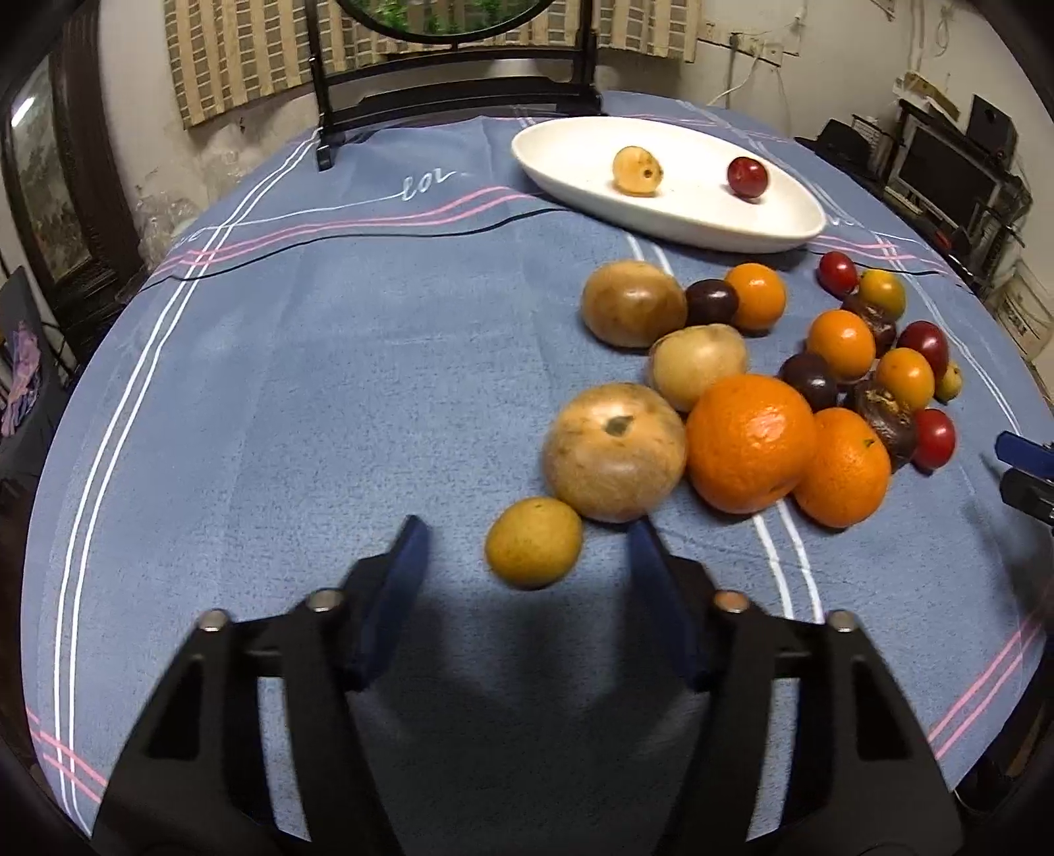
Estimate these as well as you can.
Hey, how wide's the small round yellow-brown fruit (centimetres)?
It measures about 2.4 cm.

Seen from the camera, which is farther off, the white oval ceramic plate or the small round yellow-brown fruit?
The white oval ceramic plate is the more distant one.

